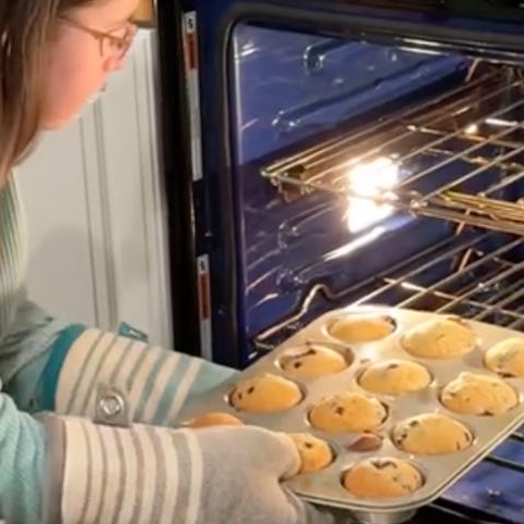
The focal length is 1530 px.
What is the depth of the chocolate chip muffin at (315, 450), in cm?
107.4
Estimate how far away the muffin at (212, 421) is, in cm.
110.2
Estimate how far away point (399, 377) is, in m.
1.151
